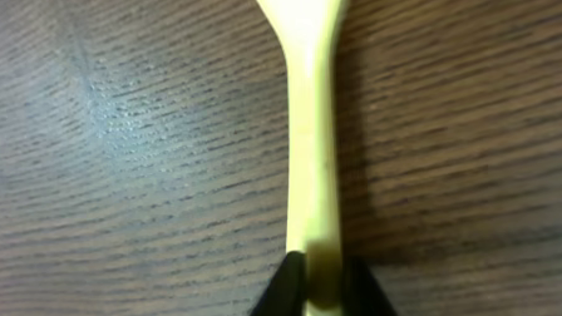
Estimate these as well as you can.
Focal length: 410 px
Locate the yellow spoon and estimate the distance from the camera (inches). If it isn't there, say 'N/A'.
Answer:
column 301, row 47, 3.8 inches
